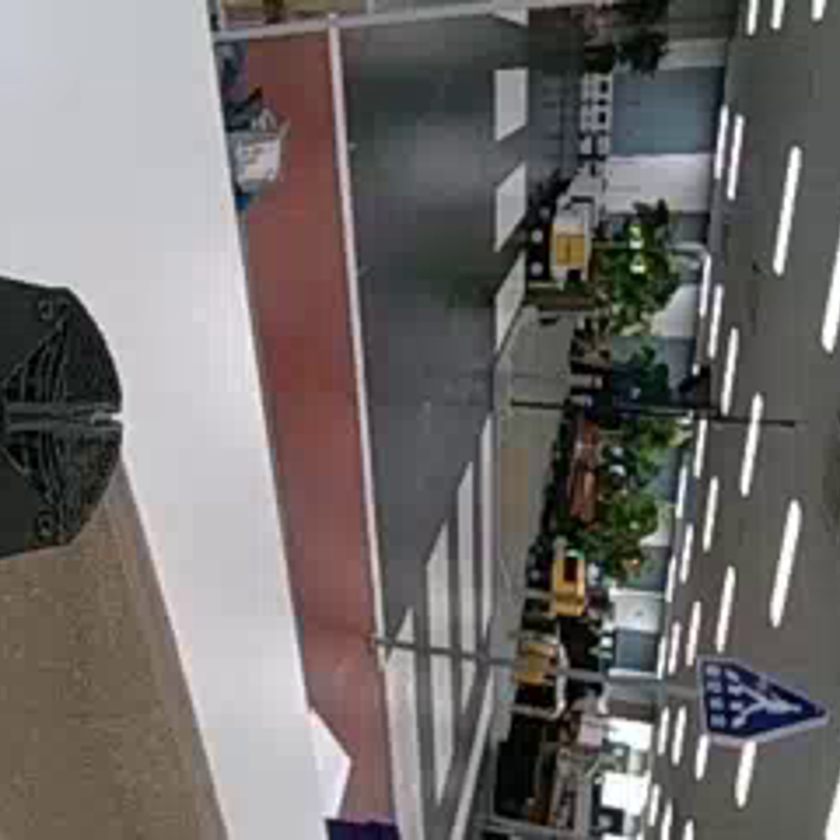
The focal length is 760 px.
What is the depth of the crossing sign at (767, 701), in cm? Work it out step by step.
Physical size: about 47.3 cm
Endpoints: (701, 701), (813, 701)
Size in the image = 813 - 701 = 112 px
Depth = focal length * physical size / size in the image = 760 * 47.3 / 112 = 321.0 cm
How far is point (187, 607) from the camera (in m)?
0.545
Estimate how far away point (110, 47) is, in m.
0.421
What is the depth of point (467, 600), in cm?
637.8
